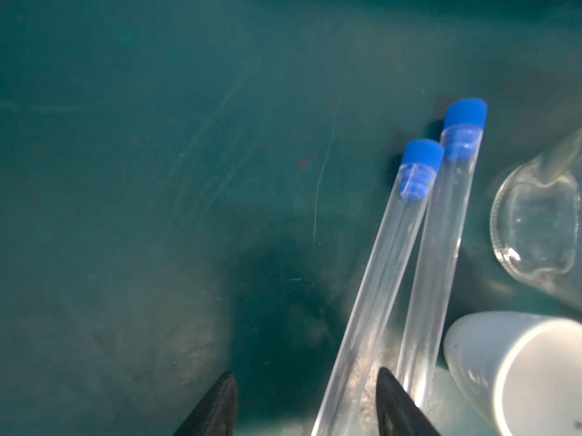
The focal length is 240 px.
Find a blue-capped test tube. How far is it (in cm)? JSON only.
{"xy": [394, 241], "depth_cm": 11.0}
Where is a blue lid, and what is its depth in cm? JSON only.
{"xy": [467, 111], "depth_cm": 9.9}
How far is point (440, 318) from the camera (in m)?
0.112
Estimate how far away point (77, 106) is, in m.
0.097
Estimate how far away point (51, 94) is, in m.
0.096
